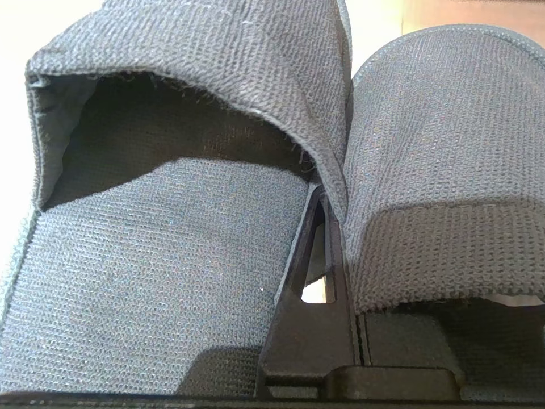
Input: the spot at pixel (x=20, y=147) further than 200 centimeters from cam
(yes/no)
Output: no
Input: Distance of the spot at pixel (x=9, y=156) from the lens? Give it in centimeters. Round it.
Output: roughly 71 centimeters
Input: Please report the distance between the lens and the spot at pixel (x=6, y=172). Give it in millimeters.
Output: roughly 710 millimeters
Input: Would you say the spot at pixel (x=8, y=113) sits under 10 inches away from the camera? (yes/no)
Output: no
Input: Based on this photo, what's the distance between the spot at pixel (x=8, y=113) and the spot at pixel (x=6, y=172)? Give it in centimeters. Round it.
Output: roughly 11 centimeters
